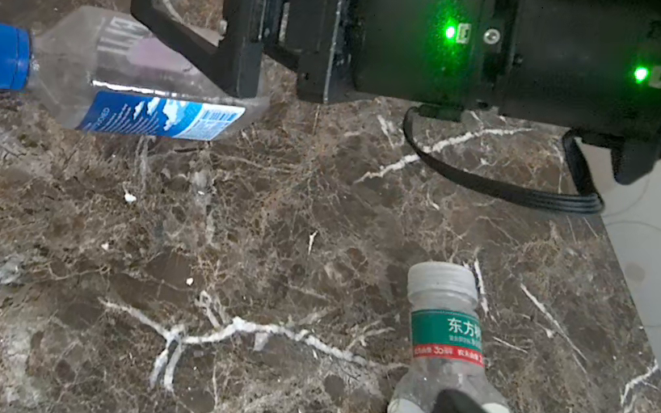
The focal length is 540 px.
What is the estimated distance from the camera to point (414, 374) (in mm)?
386

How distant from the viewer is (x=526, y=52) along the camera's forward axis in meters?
0.222

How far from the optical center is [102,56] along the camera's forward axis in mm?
244

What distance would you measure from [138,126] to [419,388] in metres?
0.226

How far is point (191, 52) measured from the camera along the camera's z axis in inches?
8.87

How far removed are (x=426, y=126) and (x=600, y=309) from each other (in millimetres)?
235

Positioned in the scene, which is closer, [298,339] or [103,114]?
[103,114]

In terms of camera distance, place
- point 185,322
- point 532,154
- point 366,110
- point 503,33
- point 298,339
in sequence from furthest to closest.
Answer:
point 532,154 → point 366,110 → point 298,339 → point 185,322 → point 503,33

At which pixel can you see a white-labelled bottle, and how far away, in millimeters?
(442, 353), 382 millimeters

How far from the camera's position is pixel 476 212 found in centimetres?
53.2

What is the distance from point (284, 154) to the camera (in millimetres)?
392

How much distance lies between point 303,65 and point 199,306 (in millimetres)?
156

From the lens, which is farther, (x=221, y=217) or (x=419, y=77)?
(x=221, y=217)

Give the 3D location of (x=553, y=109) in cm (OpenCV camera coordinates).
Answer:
(7.6, -3.5, 23.0)

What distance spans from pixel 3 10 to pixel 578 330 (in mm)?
534

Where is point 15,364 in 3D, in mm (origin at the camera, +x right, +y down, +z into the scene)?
(-145, 71, 235)

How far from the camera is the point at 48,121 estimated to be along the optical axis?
270mm

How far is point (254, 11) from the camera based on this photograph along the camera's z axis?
20.4cm
